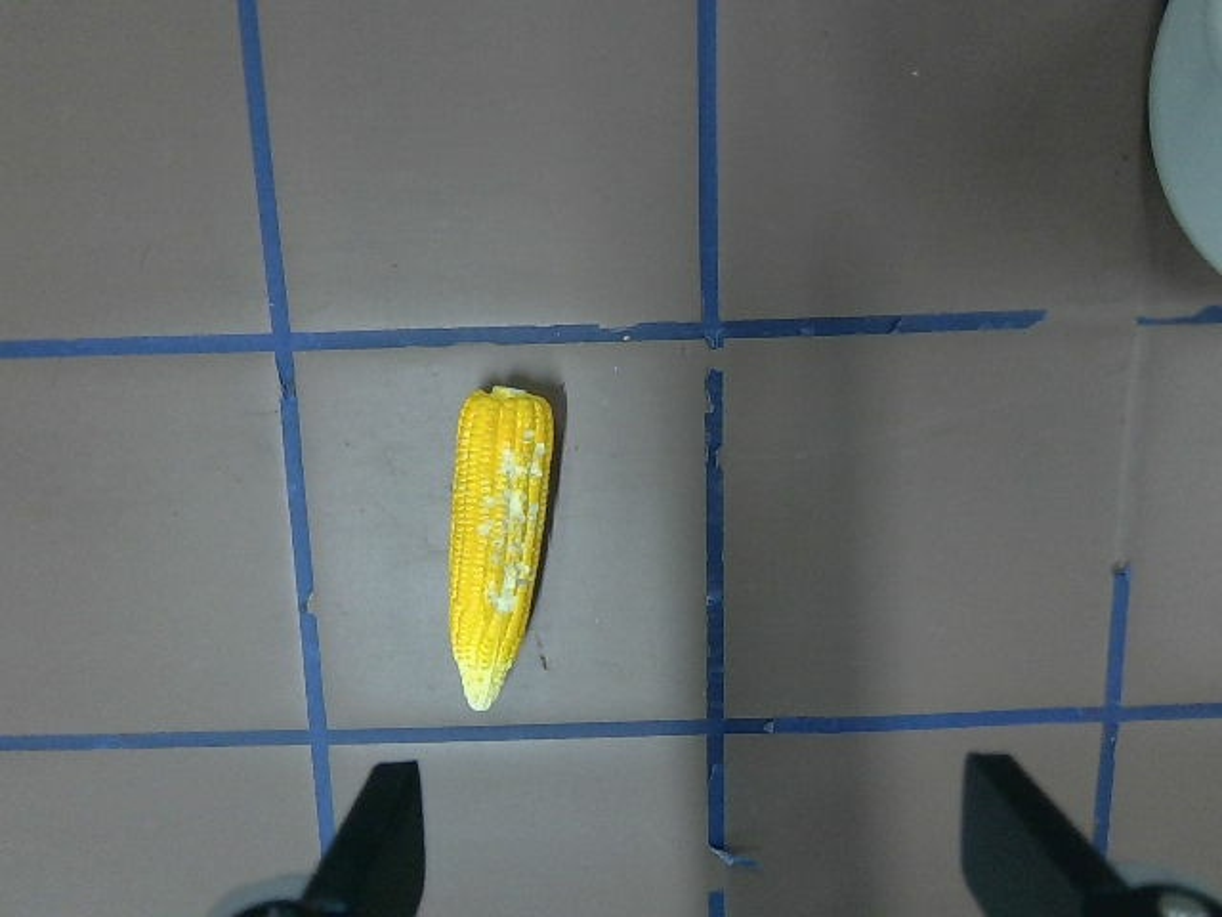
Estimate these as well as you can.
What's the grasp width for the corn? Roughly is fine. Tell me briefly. 0.05 m
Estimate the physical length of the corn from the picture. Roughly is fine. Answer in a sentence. That's around 0.18 m.
